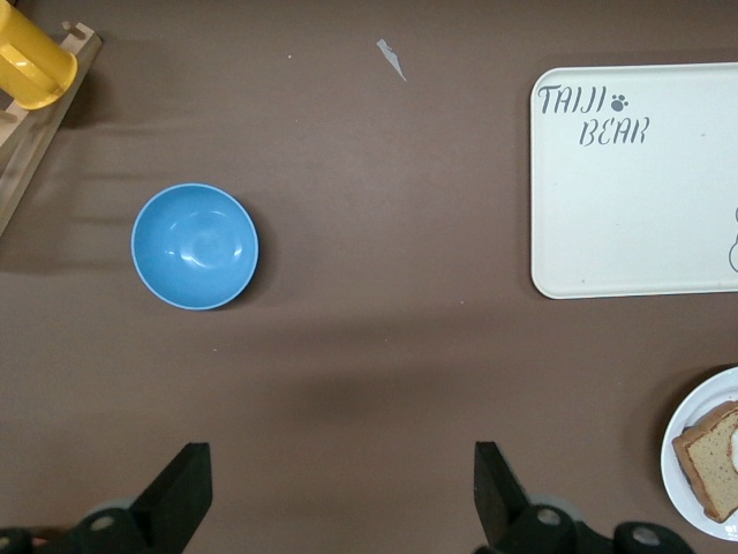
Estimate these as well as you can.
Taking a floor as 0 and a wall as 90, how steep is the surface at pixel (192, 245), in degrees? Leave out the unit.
12
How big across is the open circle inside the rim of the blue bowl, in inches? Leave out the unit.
5
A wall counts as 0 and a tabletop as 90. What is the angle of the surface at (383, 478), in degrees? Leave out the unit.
90
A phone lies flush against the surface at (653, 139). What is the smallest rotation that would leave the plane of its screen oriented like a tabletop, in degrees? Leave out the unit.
1
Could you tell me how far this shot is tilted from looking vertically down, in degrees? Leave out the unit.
5
